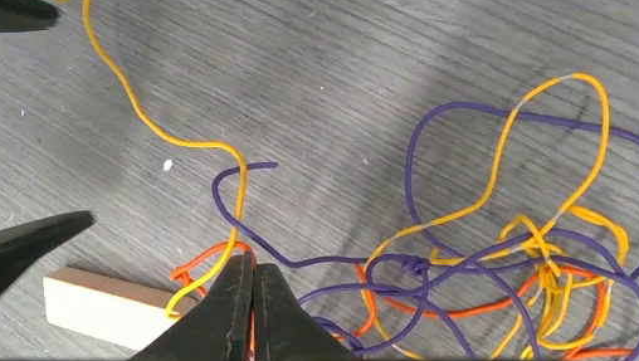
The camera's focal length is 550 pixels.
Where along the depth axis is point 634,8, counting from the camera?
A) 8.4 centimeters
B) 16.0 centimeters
B)
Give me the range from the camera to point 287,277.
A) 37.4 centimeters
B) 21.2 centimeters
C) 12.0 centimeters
B)
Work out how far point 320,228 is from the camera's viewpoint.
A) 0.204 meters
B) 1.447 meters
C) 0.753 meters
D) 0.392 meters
A)
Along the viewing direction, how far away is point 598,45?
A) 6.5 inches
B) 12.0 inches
A)
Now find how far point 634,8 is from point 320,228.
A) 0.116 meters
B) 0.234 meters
A)
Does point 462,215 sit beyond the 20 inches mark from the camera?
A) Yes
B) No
B)
